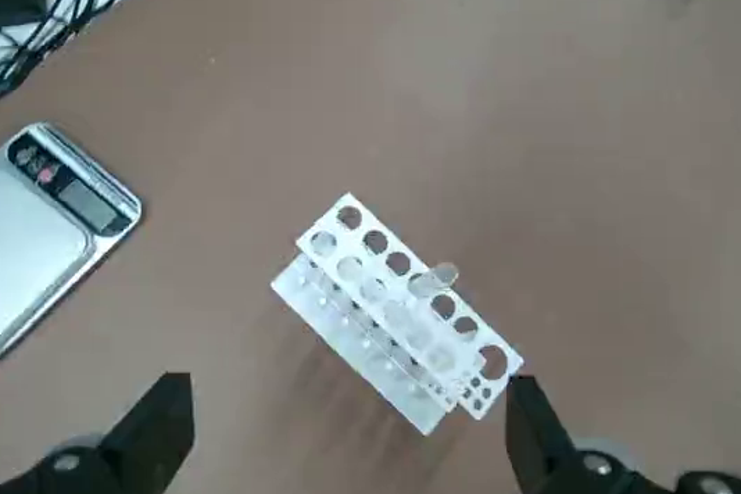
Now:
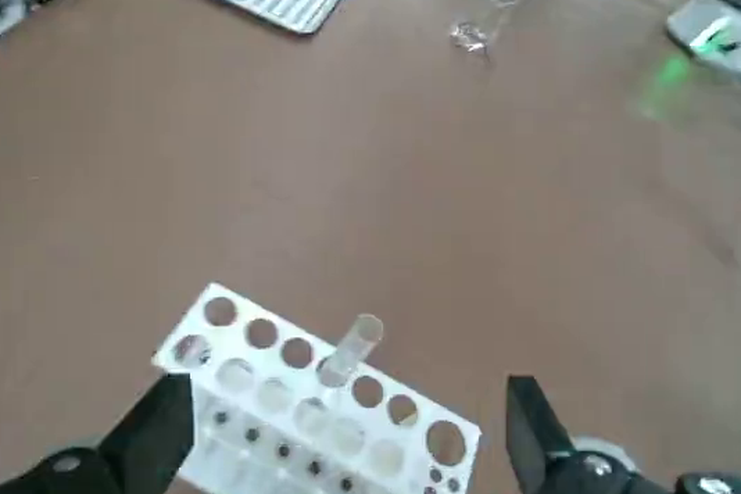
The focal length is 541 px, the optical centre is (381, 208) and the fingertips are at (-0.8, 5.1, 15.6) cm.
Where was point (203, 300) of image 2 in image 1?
[339, 205]
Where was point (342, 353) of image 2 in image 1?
[430, 276]
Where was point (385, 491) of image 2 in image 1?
[435, 379]
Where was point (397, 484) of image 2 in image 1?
[445, 378]
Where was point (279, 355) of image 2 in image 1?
[385, 262]
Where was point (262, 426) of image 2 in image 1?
[361, 307]
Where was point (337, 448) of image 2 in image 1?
[408, 340]
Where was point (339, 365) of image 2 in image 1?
[426, 283]
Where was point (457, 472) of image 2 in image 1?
[492, 385]
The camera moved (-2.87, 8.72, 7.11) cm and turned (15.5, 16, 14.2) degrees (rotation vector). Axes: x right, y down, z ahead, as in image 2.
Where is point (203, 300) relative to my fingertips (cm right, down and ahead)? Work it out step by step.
Same point in image 1: (339, 205)
Lens distortion: small
With the camera's turn undone = (339, 205) rotated by (-15.5, -16, -14.2) degrees = (195, 391)
Parallax in y = 391 - 300 = 91 px
Pixels from centre = 391 - 208 = 183 px
Depth = (focal length × move down - pixels from centre × move ahead) / parallax = (541 × 8.72 - 183 × 7.11) / 91 = (4717.52 - 1301.13) / 91 = 3416.39 / 91 = 37.5 cm
Right of the camera = (x - centre x) × depth / focal length = (203 - 381) × 37.5 / 541 = -12.3 cm
Down from the camera = (y - centre y) × depth / focal length = (300 - 208) × 37.5 / 541 = 6.4 cm
Offset = (right, down, depth) - fingertips = (-12.3, 6.4, 37.5) - (-0.8, 5.1, 15.6) = (-11.5, 1.3, 21.9) cm
Would closing now pinch that exact spot? no
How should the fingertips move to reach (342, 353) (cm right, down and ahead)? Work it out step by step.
Same point in image 1: (430, 276)
Lens distortion: small
With the camera's turn undone = (430, 276) rotated by (-15.5, -16, -14.2) degrees = (312, 439)
Parallax in y = 439 - 353 = 86 px
Pixels from centre = 439 - 208 = 231 px
Depth = (focal length × move down - pixels from centre × move ahead) / parallax = (541 × 8.72 - 231 × 7.11) / 86 = (4717.52 - 1642.41) / 86 = 3075.11 / 86 = 35.8 cm
Right of the camera = (x - centre x) × depth / focal length = (342 - 381) × 35.8 / 541 = -2.6 cm
Down from the camera = (y - centre y) × depth / focal length = (353 - 208) × 35.8 / 541 = 9.6 cm
Offset = (right, down, depth) - fingertips = (-2.6, 9.6, 35.8) - (-0.8, 5.1, 15.6) = (-1.8, 4.5, 20.2) cm
Would closing now pinch that exact spot? no
